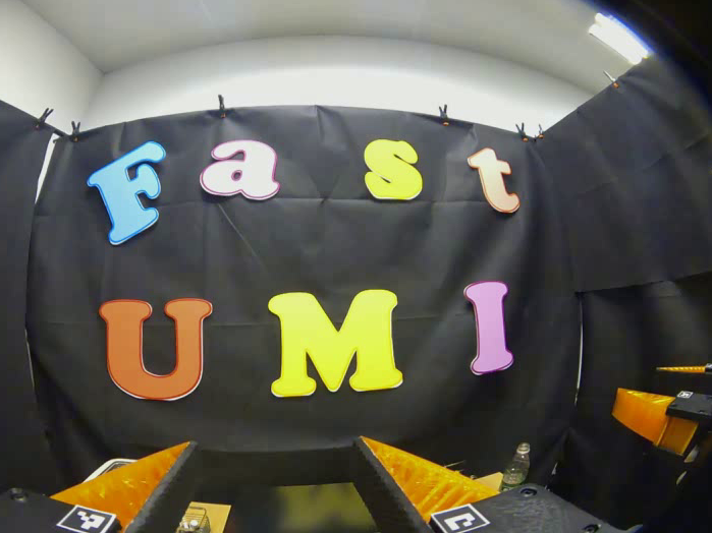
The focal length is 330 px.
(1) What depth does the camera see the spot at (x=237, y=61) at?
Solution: 1040 mm
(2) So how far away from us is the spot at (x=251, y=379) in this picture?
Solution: 679 mm
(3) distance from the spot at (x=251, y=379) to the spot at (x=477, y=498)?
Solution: 701 mm
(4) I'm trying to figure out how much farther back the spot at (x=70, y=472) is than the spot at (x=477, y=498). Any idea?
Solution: 381 mm
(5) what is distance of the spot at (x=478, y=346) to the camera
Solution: 817 mm
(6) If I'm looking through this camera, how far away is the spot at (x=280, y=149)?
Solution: 858 mm
